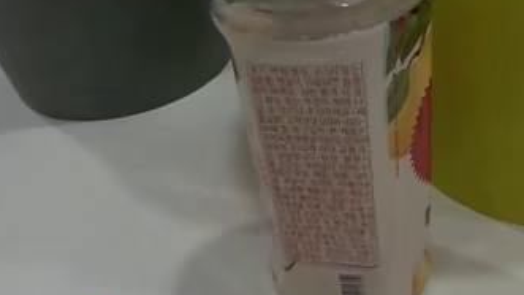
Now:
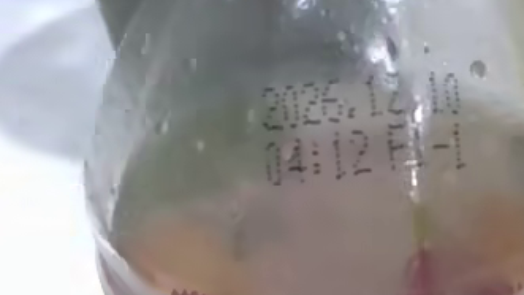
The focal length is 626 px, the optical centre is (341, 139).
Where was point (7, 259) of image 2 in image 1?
out of view
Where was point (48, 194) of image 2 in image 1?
out of view
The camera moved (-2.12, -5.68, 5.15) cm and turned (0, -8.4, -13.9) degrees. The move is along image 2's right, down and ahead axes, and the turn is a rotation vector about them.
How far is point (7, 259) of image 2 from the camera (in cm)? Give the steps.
Same point in image 1: out of view, so can't triangulate
Depth by eye ≈ 29.8 cm
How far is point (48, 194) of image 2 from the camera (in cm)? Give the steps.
Same point in image 1: out of view, so can't triangulate
Depth by eye ≈ 33.6 cm
